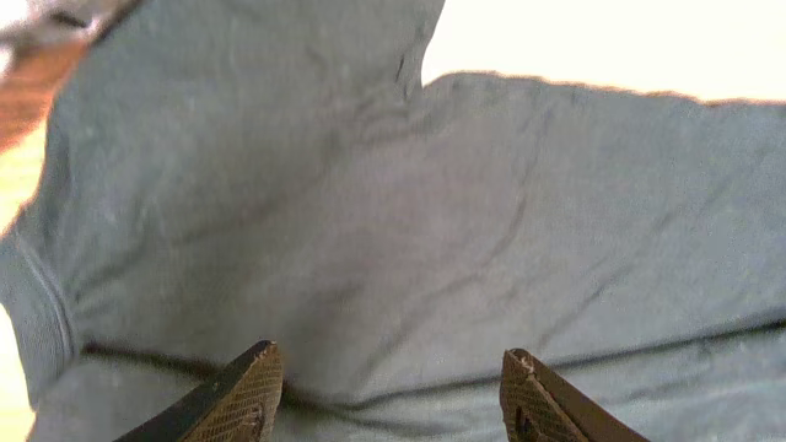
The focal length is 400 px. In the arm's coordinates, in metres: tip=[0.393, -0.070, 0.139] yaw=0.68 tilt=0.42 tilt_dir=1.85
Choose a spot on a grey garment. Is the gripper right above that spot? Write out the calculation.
Grey garment: at (317, 206)
Spot straight below the gripper: (350, 259)
Gap right in the image ≈ -0.020 m
Gap up in the image ≈ 0.031 m
Image right, in the arm's axes = (cos(yaw), sin(yaw)) = (cos(0.68), sin(0.68)) = (0.778, 0.629)
Image up, in the arm's axes = (-sin(yaw), cos(yaw)) = (-0.629, 0.778)
Move = gap right · image right + gap up · image up = -0.020 · (0.778, 0.629) + 0.031 · (-0.629, 0.778) = (-0.035, 0.012) m
New position = tip + move = (0.393, -0.070) + (-0.035, 0.012) = (0.358, -0.058) m
Distance to move = √((-0.035)² + 0.012²) = 0.037 m
Lined up (within 0.02 m)? 0.037 ≥ 0.02, so no
